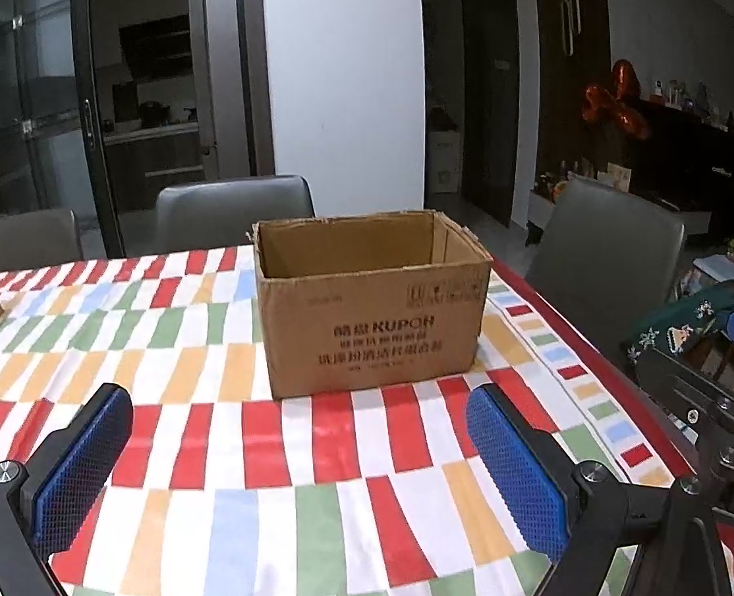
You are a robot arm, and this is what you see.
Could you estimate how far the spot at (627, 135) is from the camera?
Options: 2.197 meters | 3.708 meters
2.197 meters
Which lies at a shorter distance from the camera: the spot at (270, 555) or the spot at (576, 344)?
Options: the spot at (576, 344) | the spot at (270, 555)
the spot at (270, 555)
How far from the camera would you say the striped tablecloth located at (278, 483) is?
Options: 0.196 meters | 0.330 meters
0.330 meters
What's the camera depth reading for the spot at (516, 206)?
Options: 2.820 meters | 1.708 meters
2.820 meters
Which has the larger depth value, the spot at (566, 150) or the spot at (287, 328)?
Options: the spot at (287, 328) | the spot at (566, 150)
the spot at (566, 150)
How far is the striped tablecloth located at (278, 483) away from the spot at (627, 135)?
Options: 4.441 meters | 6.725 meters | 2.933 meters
2.933 meters
